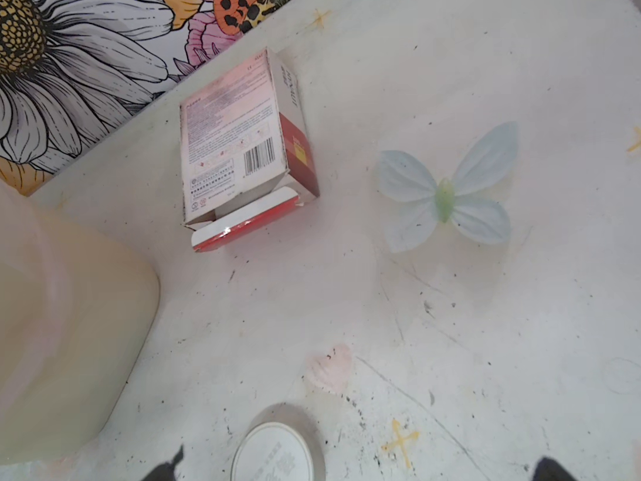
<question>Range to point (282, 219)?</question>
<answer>13.6 in</answer>
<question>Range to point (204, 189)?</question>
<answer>13.3 in</answer>
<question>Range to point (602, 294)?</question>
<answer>8.5 in</answer>
